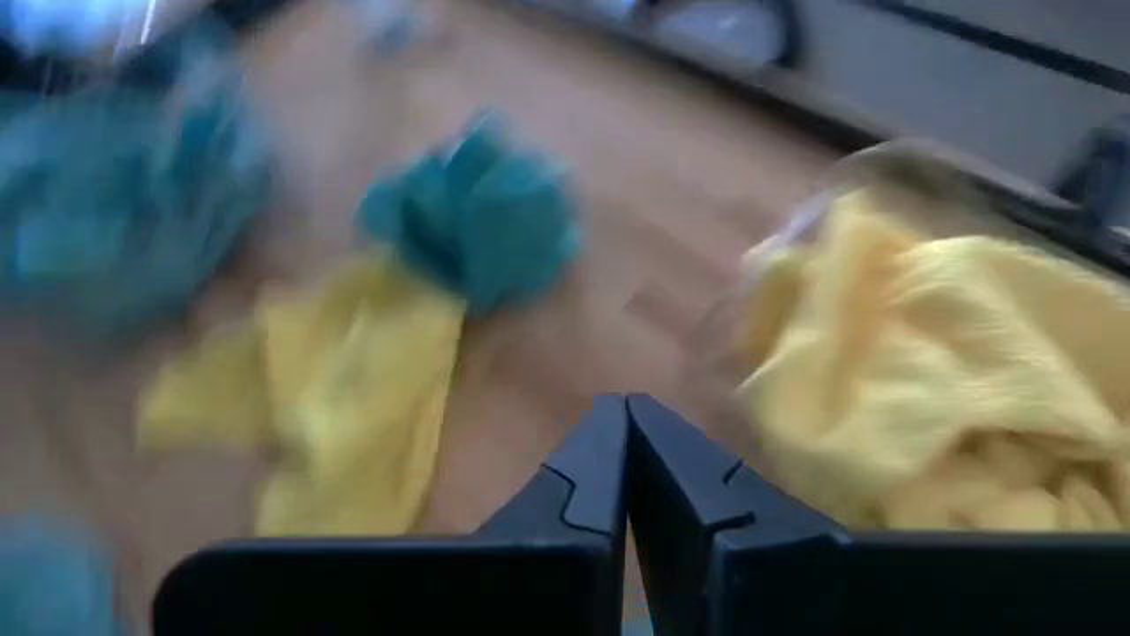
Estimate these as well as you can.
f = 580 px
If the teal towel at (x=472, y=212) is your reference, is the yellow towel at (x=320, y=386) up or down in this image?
down
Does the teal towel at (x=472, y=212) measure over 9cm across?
yep
